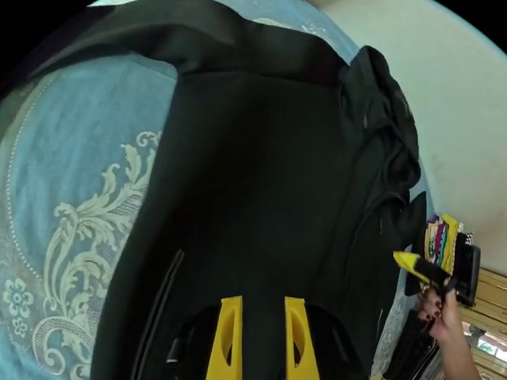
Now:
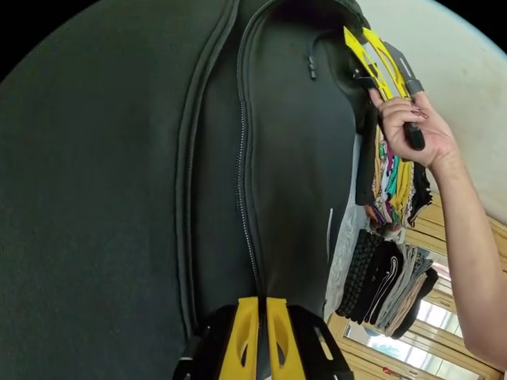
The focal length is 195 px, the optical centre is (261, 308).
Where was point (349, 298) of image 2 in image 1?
[395, 365]
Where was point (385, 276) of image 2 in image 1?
[427, 349]
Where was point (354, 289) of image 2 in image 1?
[399, 358]
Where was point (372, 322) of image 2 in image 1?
out of view
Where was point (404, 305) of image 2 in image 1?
[439, 376]
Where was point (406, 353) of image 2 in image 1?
out of view
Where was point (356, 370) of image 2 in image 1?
out of view
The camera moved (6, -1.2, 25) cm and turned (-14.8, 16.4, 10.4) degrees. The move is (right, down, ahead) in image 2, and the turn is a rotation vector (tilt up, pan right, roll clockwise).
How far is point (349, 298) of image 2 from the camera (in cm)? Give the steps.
In image 1: (395, 365)
Lens distortion: too large to triangulate
Depth ≈ 82.2 cm
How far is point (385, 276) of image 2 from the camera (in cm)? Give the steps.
In image 1: (427, 349)
Lens distortion: too large to triangulate
Depth ≈ 74.3 cm
